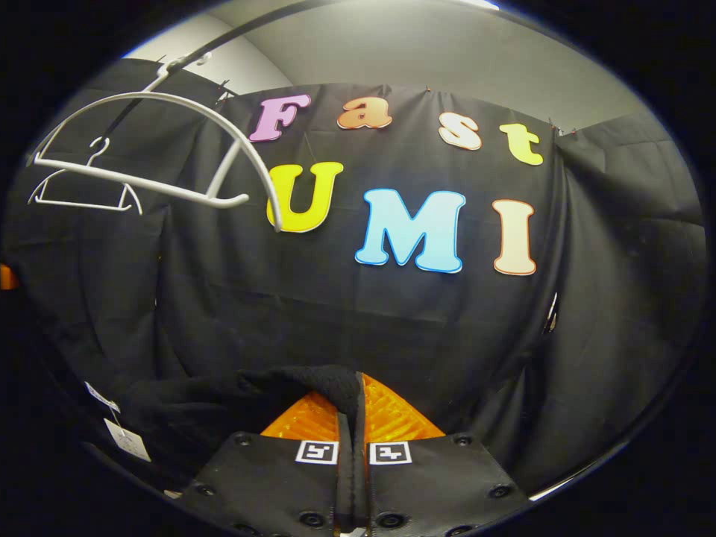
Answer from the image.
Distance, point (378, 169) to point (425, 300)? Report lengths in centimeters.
51.9 cm

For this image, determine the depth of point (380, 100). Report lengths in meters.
0.799 m

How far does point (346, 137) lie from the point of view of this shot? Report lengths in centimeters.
79.2 cm

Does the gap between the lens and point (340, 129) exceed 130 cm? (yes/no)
no

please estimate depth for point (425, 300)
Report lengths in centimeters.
71.1 cm

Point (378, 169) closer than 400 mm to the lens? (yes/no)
no

